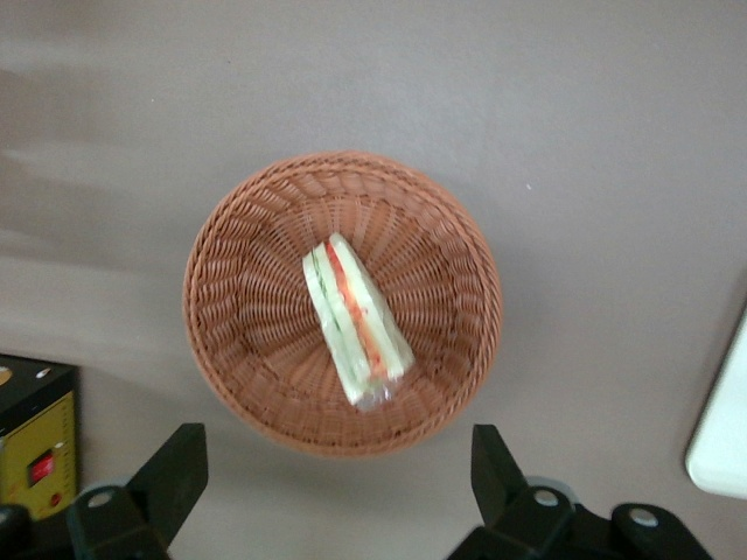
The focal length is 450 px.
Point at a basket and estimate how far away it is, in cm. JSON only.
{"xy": [234, 350], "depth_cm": 45.8}
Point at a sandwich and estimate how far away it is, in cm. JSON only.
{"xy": [354, 319], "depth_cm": 37.4}
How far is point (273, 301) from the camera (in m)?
0.455
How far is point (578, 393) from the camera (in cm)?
48.1
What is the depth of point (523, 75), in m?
0.405
